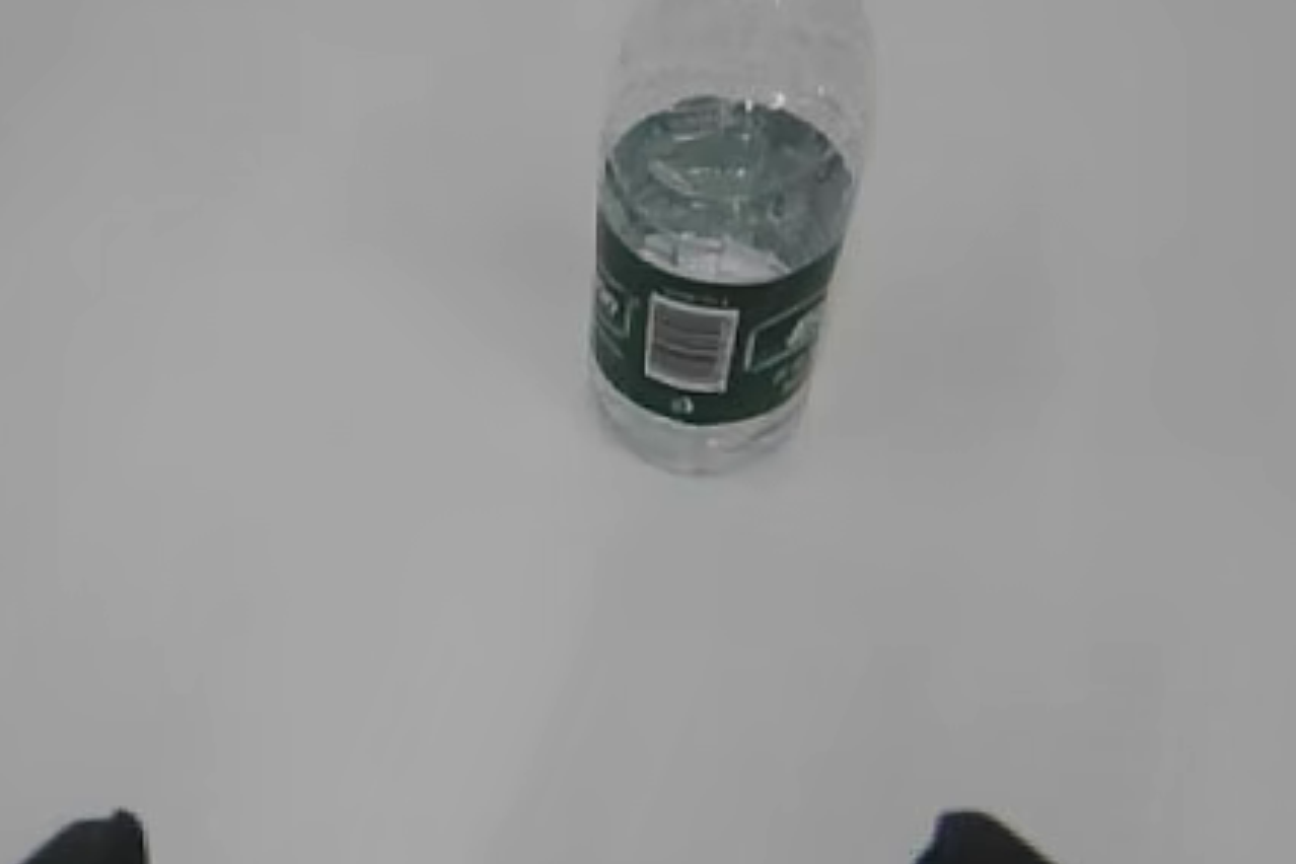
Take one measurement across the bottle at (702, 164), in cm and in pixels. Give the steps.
True size ~ 5.6 cm
Endpoints: (608, 147), (856, 192)
Size in pixels = sqrt((856 - 608)**2 + (192 - 147)**2) = 252 px
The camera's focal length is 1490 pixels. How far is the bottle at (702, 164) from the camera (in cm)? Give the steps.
Depth = focal length * true size / size in pixels = 1490 * 5.6 / 252 = 33.1 cm
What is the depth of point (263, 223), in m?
0.458
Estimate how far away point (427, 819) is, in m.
0.355
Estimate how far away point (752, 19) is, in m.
0.301
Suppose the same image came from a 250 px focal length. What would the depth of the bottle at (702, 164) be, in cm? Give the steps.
Depth = focal length * true size / size in pixels = 250 * 5.6 / 252 = 5.6 cm
